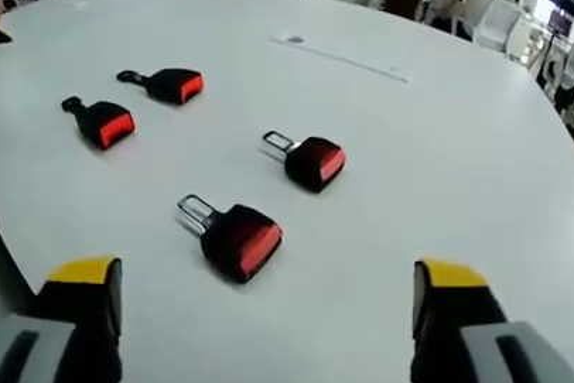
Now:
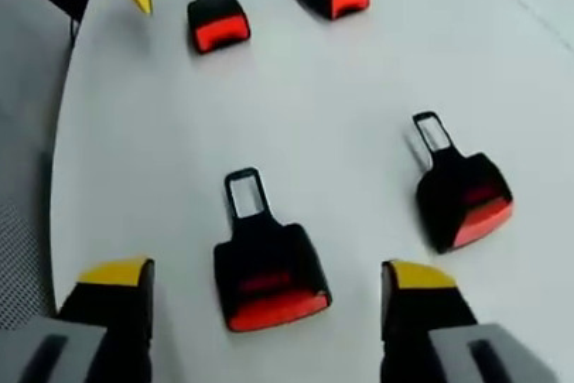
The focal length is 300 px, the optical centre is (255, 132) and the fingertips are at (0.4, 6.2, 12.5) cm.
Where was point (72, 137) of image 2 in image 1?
[17, 221]
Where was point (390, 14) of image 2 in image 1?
[220, 89]
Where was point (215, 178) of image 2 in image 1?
[163, 214]
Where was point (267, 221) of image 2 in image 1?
[218, 212]
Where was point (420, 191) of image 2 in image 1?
[286, 168]
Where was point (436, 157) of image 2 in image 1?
[286, 150]
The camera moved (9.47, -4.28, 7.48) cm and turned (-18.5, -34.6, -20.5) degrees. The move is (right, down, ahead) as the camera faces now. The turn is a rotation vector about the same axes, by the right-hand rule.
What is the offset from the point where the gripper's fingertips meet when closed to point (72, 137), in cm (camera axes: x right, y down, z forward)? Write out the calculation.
Same point in image 1: (17, 221)
Lens distortion: too large to triangulate
Depth by eye: about 22.4 cm
Right of the camera: about -15.7 cm
Down from the camera: about 0.4 cm
Offset = (right, down, depth) - fingertips = (-15.7, 0.4, 22.4) - (0.4, 6.2, 12.5) = (-16.1, -5.8, 9.9) cm
Would closing now pinch that exact spot? no
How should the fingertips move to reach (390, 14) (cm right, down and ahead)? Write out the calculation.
Same point in image 1: (220, 89)
Lens distortion: too large to triangulate
Depth by eye: about 25.5 cm
Right of the camera: about 13.2 cm
Down from the camera: about -11.5 cm
Offset = (right, down, depth) - fingertips = (13.2, -11.5, 25.5) - (0.4, 6.2, 12.5) = (12.8, -17.7, 13.0) cm
Would closing now pinch that exact spot? no
